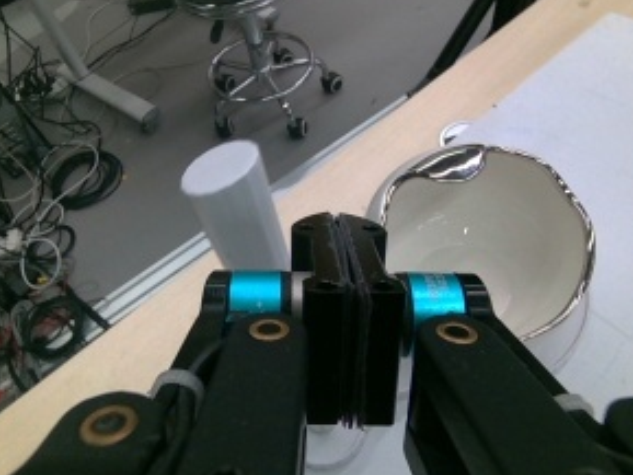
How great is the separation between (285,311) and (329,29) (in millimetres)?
1751

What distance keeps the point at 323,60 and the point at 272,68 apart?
10.19 inches

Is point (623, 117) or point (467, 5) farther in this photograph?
point (467, 5)

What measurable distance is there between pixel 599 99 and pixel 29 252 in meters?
1.336

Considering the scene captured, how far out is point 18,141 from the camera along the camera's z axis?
138.2 cm

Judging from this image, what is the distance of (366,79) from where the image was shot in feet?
4.924

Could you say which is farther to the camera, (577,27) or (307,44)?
(307,44)

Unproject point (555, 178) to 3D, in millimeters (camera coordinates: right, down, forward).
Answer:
(145, -36, 296)

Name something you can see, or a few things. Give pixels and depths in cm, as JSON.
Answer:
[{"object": "bowl", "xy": [482, 241], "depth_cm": 34.3}]

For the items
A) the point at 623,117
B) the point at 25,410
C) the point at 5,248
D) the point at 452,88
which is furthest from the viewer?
the point at 5,248

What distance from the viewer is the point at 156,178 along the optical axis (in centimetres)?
137.9

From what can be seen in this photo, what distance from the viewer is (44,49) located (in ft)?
6.003

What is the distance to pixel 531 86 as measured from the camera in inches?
18.81

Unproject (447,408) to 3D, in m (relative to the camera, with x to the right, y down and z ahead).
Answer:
(0.017, 0.022, 0.063)

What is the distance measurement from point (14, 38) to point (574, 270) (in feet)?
7.737

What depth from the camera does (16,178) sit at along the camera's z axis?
1.435 meters

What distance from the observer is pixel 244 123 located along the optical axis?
1455 millimetres

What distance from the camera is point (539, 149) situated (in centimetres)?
43.2
